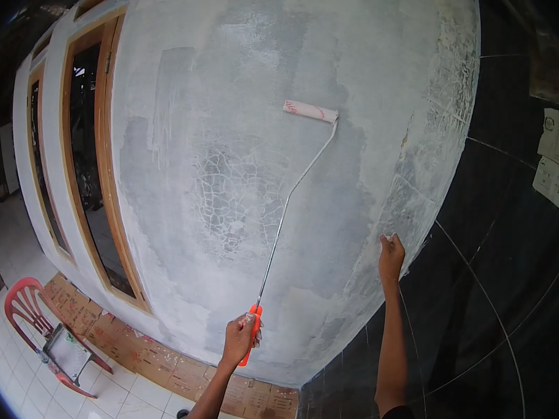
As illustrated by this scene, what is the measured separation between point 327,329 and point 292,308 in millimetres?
206

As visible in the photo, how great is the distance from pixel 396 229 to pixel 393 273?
160mm

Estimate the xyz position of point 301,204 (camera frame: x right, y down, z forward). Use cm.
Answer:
(5.6, -1.1, 54.4)

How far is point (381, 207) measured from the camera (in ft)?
1.68

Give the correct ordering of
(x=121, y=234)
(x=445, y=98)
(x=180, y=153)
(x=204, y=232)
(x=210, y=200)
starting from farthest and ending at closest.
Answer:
(x=121, y=234) → (x=204, y=232) → (x=210, y=200) → (x=180, y=153) → (x=445, y=98)

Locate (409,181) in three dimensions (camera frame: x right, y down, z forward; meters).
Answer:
(0.327, -0.072, 0.466)

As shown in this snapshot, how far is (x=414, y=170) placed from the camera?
45.0 centimetres

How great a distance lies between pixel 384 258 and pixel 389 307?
11.5 centimetres

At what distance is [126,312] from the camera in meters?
1.17

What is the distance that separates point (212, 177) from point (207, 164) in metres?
0.04

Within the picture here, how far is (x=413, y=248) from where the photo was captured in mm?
550

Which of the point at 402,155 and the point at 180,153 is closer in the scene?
the point at 402,155

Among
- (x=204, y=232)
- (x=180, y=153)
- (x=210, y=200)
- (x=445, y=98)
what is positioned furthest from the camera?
(x=204, y=232)

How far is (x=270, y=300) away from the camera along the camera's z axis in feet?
2.43

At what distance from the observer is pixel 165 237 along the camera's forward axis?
686 mm

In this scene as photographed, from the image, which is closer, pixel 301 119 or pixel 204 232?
pixel 301 119

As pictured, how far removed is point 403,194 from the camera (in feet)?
1.59

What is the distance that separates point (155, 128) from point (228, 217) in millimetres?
337

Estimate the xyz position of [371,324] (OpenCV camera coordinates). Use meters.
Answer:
(0.351, 0.438, 0.682)

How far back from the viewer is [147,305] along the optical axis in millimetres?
990

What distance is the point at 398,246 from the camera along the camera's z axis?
1.410 feet

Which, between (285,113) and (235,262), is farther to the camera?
(235,262)

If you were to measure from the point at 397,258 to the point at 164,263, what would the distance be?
0.80 metres
